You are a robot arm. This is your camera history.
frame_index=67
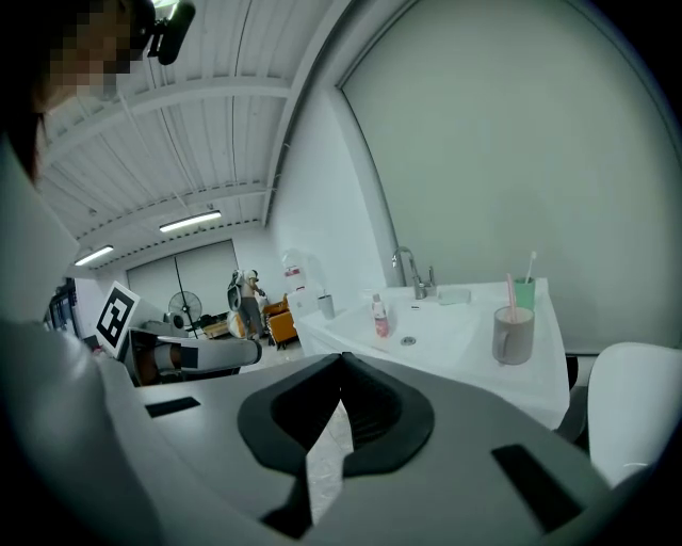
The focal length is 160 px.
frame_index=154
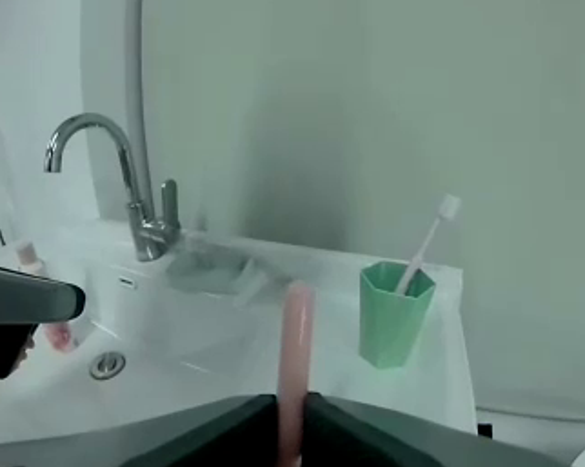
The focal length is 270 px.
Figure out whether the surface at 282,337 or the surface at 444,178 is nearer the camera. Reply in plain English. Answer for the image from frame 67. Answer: Of the surface at 444,178 and the surface at 282,337, the camera is closer to the surface at 444,178.
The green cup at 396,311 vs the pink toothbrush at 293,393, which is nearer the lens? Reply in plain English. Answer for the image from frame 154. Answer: In the depth comparison of the green cup at 396,311 and the pink toothbrush at 293,393, the closer one is the pink toothbrush.
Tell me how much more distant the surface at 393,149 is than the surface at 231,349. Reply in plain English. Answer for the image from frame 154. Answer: The depth of the surface at 393,149 minus the depth of the surface at 231,349 comes out to 0.09 metres.
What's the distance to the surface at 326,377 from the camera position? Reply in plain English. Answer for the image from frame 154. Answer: The surface at 326,377 sits 0.25 metres from the camera.
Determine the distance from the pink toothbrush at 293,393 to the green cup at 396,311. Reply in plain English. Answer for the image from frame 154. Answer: Straight-line distance, the pink toothbrush at 293,393 to the green cup at 396,311: 0.15 metres.
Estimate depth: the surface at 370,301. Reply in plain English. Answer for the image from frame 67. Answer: The surface at 370,301 has a depth from the camera of 1.02 metres.
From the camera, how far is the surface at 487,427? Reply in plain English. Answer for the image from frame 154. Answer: The surface at 487,427 is at a depth of 0.41 metres.
